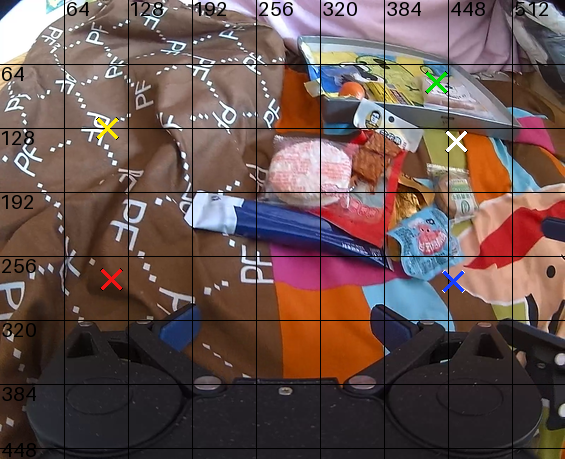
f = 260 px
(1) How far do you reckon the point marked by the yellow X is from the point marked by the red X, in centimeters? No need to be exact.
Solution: 15 cm
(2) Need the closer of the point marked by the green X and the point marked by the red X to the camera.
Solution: The point marked by the red X
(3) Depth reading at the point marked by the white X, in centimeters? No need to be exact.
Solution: 28 cm
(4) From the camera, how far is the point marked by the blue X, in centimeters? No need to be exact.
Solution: 20 cm
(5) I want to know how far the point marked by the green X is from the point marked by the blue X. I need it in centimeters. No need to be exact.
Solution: 33 cm
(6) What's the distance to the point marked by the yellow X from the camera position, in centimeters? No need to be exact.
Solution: 19 cm
